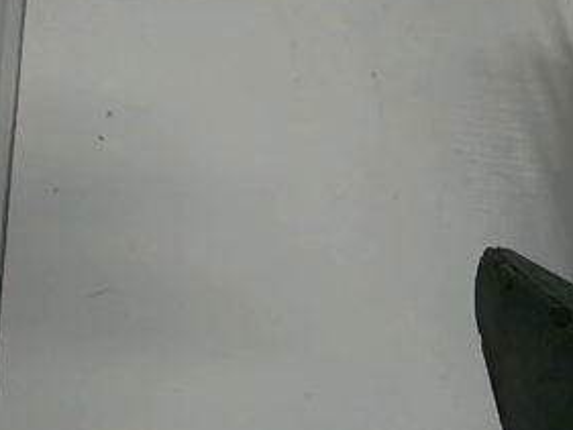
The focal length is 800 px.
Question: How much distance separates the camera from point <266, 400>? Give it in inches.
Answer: Estimated at 15.4 inches.

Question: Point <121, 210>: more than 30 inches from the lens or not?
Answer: no

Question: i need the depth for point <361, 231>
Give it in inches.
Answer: It's 15.1 inches away.

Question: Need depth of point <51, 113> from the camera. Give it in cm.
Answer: Looks like 39.7 centimeters.

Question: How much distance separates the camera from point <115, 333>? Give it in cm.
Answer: The camera is 39.8 centimeters from point <115, 333>.

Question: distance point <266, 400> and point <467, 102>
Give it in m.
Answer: approx 0.172 meters

